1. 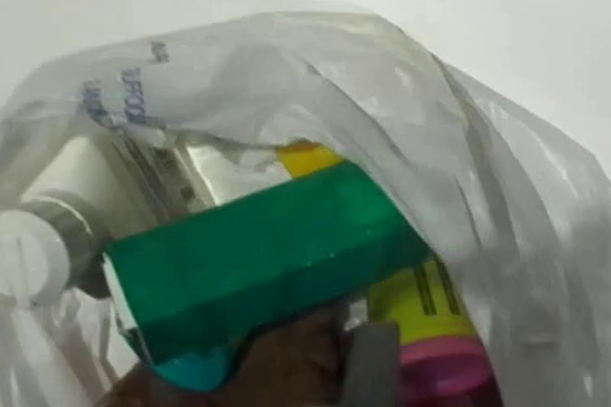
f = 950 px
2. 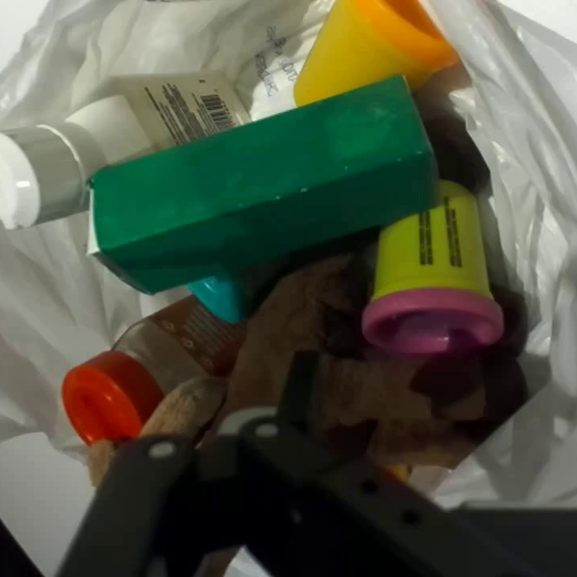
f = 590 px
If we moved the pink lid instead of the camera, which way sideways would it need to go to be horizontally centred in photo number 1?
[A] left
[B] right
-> [A] left
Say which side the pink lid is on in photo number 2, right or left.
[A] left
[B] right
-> [B] right
